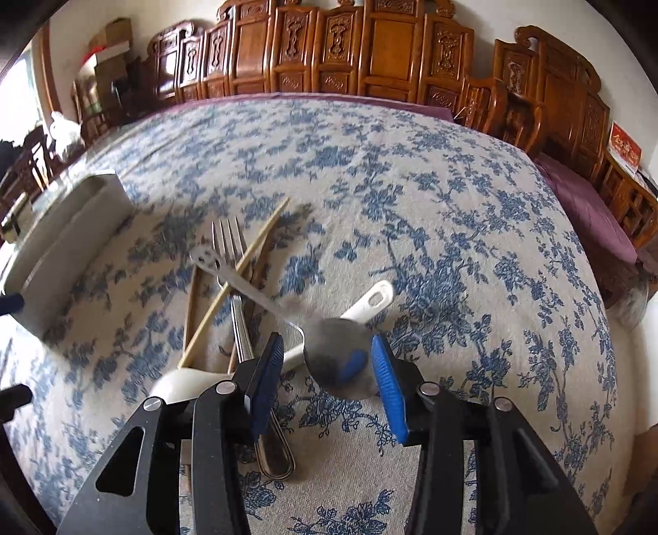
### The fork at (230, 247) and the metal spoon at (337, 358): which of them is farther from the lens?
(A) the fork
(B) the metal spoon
A

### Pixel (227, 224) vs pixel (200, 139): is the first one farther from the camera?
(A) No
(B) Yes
A

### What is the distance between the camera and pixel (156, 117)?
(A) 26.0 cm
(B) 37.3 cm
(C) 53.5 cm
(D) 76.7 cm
C

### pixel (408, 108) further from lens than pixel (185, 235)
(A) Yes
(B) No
A

